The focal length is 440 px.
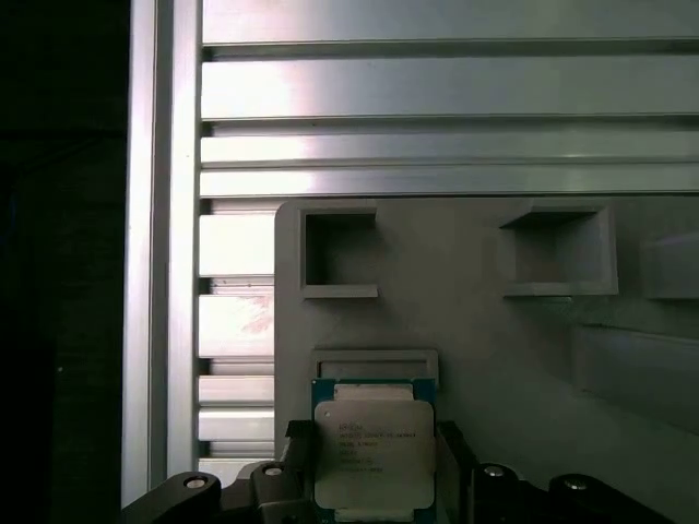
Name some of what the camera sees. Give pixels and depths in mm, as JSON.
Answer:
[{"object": "grey plastic tray", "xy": [524, 349], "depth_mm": 206}, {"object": "cpu", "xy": [372, 454], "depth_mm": 153}]

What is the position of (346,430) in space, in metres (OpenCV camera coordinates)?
(0.000, 0.059, 0.154)

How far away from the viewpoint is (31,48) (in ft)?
3.532

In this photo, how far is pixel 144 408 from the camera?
0.213m

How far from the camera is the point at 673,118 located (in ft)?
0.715

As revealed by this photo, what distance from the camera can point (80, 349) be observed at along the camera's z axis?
41.10 inches

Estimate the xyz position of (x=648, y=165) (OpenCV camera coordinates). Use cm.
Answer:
(15.2, -5.1, 21.7)

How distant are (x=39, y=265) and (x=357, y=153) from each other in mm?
1136

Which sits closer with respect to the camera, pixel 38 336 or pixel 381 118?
pixel 381 118

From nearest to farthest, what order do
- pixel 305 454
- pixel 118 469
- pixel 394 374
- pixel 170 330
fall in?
pixel 305 454
pixel 394 374
pixel 170 330
pixel 118 469

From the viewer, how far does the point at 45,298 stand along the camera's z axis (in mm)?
1054

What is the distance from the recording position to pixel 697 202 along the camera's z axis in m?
0.211

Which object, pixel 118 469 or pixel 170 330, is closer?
pixel 170 330

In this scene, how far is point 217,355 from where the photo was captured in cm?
21.6

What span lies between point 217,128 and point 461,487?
196 mm

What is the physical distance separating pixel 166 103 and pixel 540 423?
0.245 m

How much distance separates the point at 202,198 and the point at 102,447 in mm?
1066

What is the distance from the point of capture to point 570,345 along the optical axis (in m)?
0.206
